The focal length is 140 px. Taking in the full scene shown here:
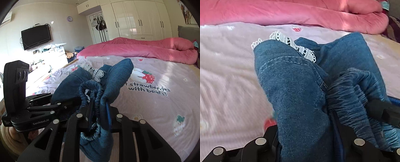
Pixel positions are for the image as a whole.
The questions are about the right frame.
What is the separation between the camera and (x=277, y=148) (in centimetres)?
7.6

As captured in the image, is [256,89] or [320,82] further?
[256,89]

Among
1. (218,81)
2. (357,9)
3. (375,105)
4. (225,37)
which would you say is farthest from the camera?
(357,9)

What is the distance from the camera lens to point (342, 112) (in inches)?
4.33

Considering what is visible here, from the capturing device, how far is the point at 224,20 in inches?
22.10

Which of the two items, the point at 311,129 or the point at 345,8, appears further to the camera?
the point at 345,8

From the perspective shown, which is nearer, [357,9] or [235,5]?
[235,5]

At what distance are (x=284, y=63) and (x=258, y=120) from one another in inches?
6.37

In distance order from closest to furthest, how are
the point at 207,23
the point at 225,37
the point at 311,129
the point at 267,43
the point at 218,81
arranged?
1. the point at 311,129
2. the point at 267,43
3. the point at 218,81
4. the point at 225,37
5. the point at 207,23

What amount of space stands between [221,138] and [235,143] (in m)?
0.027

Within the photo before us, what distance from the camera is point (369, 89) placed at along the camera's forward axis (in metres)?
0.126

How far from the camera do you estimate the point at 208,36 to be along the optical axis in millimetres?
462

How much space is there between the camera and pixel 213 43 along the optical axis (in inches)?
16.69

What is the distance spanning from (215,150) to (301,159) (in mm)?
51

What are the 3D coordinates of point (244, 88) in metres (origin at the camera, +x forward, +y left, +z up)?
(0.292, 0.120, -0.015)

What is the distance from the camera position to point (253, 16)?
59.4 cm

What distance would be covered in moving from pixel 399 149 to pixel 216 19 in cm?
74.5

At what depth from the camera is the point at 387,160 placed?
5.8 cm

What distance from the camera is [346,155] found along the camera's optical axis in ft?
0.220

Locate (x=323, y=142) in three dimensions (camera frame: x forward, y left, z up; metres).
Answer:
(0.088, -0.015, -0.041)

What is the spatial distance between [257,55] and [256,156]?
0.089m

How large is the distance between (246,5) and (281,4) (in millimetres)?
181

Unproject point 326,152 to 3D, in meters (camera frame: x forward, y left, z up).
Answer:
(0.085, -0.017, -0.048)
